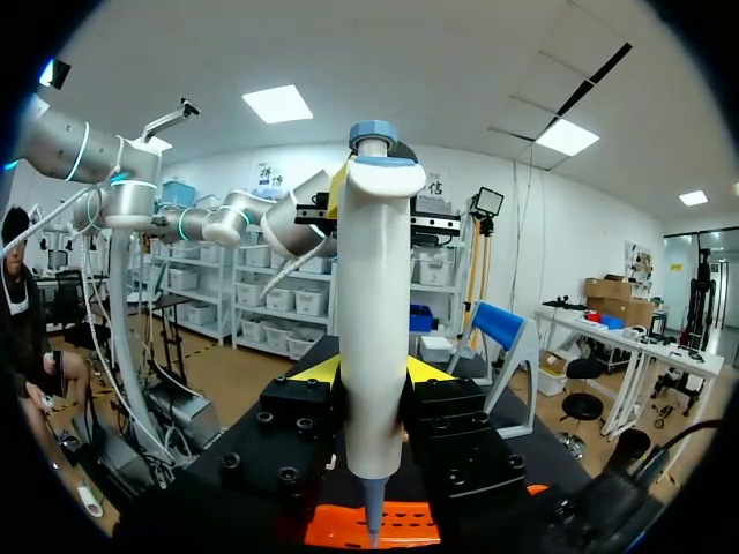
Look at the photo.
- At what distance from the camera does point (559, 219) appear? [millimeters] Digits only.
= 2545
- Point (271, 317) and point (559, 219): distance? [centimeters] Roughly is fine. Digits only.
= 391
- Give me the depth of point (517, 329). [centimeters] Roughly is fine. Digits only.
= 40
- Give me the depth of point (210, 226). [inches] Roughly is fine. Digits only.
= 26
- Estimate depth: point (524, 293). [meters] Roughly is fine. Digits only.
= 2.60
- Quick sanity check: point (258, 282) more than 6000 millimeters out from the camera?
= no
